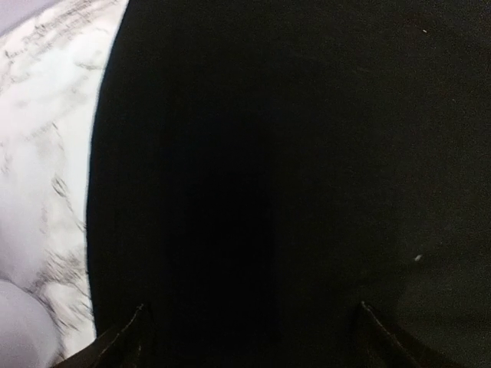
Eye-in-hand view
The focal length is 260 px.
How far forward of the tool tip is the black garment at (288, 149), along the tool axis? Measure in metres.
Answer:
The gripper's remaining advance to be level with the black garment at (288, 149) is 0.039 m.
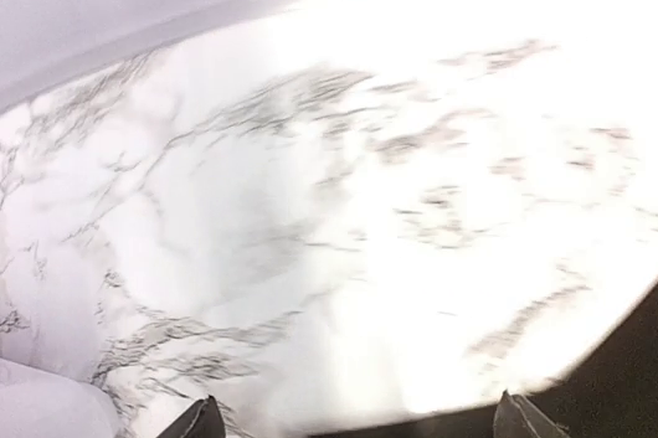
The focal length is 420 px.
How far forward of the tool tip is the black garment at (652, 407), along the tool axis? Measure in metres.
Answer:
The gripper's remaining advance to be level with the black garment at (652, 407) is 0.070 m.
